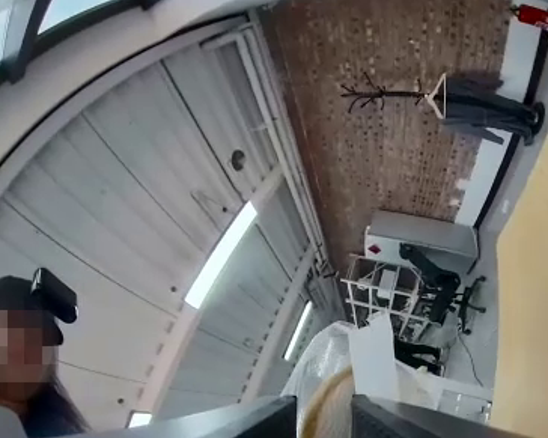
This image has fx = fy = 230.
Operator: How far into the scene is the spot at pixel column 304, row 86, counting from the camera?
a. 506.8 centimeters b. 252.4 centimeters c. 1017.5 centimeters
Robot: b.
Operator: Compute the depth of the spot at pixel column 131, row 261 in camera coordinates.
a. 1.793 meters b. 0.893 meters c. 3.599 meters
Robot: a.
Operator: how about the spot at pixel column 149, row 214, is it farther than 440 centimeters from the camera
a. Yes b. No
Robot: b.
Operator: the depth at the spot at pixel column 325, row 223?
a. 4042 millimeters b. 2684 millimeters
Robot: a.
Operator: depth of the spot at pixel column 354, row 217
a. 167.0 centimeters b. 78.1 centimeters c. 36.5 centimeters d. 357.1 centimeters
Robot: d.
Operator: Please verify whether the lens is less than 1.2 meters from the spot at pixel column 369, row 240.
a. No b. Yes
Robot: a.
